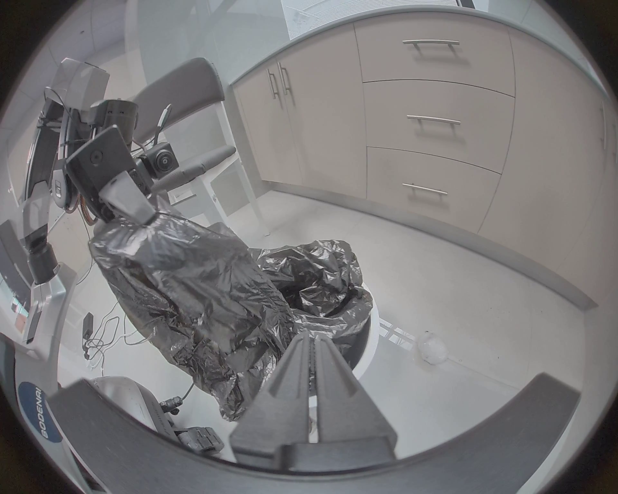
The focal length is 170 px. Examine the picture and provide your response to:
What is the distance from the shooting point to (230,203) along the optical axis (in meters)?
1.034

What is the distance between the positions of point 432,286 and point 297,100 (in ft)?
2.874

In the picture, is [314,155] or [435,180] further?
[314,155]

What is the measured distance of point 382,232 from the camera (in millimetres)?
680

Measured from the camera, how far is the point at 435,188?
453mm

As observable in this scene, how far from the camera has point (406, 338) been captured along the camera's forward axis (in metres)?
0.368

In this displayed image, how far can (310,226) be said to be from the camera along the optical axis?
31.60 inches

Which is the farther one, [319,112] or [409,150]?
[319,112]

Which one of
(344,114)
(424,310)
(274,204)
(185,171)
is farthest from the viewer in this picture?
(274,204)

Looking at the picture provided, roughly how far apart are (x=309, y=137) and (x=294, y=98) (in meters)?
0.183

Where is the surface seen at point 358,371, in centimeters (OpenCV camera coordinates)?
(5.6, 14.0, 15.7)

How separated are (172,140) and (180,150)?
7.9 cm

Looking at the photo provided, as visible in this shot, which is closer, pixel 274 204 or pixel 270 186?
pixel 274 204

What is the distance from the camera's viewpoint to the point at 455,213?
1.467ft

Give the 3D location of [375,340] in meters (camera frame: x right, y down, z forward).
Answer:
(0.082, 0.113, 0.180)

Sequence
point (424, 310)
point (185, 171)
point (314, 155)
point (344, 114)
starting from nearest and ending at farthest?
point (185, 171) < point (424, 310) < point (344, 114) < point (314, 155)

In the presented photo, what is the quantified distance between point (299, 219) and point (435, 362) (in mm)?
797

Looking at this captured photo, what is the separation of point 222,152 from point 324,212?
592 millimetres

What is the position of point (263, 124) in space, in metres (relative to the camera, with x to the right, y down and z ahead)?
(-0.247, -0.675, 0.772)

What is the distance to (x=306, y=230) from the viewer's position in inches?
30.88

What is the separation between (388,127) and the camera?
0.434m

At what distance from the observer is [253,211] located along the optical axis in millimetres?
1031

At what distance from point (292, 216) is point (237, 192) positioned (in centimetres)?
46.2
